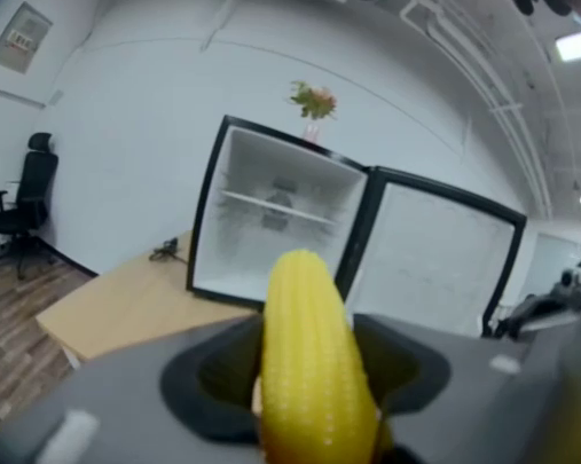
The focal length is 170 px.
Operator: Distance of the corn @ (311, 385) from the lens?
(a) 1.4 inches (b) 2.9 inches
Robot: (b)
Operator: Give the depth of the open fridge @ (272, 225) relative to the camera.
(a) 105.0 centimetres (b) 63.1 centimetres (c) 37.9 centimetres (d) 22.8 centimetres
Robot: (b)
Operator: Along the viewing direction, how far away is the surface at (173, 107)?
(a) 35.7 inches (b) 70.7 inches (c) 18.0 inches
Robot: (a)
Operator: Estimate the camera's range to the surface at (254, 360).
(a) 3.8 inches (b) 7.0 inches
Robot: (a)
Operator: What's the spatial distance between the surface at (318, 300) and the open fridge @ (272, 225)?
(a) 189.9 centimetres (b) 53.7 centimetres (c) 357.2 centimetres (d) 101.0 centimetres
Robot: (b)
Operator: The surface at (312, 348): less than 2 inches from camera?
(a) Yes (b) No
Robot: (b)
